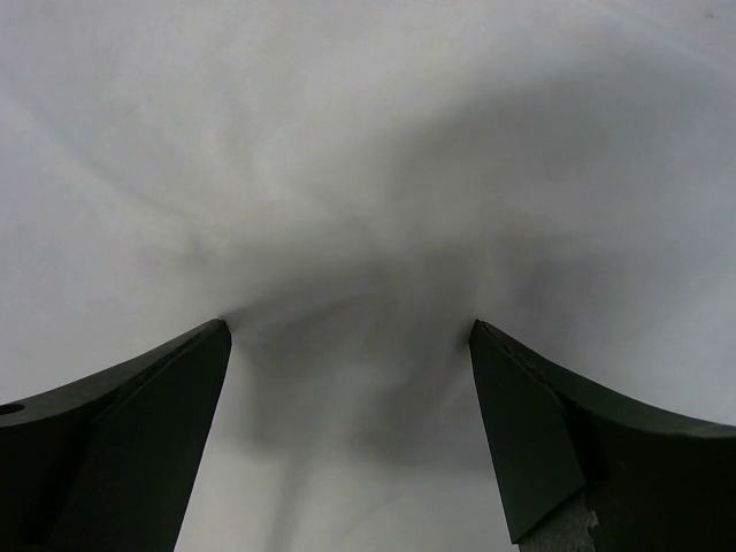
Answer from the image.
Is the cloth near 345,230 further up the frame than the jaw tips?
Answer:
yes
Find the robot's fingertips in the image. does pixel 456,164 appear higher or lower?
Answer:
higher
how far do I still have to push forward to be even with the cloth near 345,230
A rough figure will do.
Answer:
2cm
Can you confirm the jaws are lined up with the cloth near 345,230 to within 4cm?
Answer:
yes
